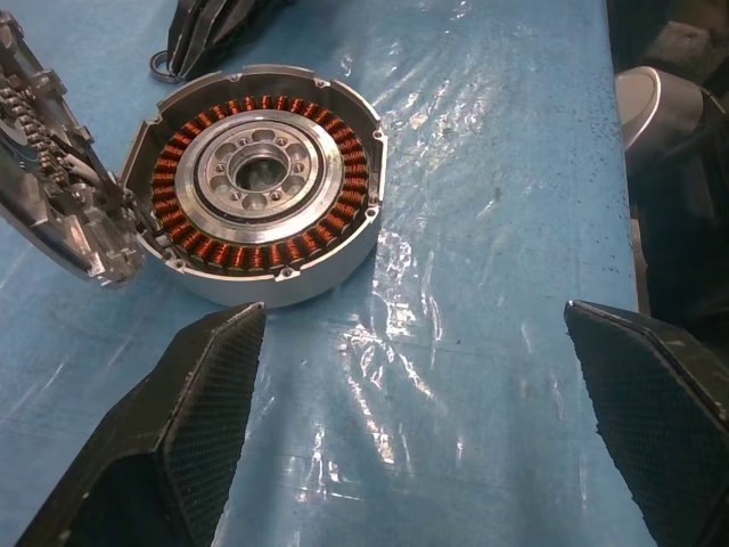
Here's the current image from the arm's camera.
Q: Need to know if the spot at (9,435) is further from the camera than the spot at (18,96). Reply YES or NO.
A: YES
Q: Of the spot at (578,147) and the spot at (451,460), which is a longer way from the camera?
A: spot at (578,147)
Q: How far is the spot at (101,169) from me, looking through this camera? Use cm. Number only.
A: 13.3
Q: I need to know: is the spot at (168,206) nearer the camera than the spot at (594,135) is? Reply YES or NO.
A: YES
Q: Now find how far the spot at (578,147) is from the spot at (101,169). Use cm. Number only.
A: 19.5
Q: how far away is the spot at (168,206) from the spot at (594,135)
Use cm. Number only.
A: 19.1
